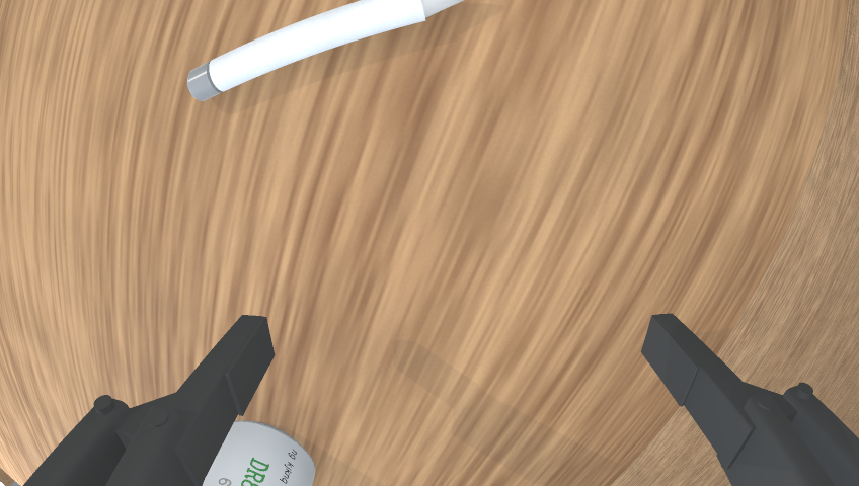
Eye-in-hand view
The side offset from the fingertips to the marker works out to 4 cm left.
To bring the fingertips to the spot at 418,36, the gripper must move 1 cm left, 8 cm up and 4 cm forward.
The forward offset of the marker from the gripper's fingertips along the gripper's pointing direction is 3 cm.
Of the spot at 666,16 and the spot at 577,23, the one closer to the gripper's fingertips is the spot at 577,23.
